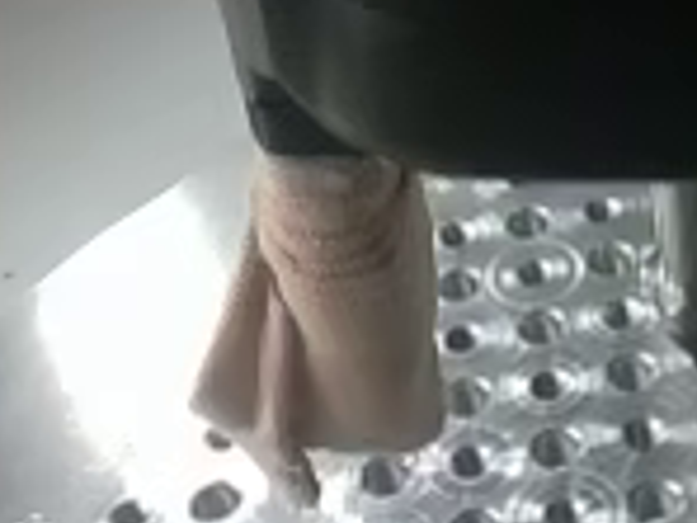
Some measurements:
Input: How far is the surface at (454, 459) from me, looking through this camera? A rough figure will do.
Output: About 233 millimeters from the camera.
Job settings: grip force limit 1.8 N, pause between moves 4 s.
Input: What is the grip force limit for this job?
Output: The grip force limit is 1.8 N.
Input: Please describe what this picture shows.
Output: A beige, folded, cloth-like piece hangs beneath a large dark object, above a shiny metal surface full of holes, with a bright white area to the left.
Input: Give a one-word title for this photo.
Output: Closeup
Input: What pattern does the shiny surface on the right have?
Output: It has rows of round holes, some with rings around them.
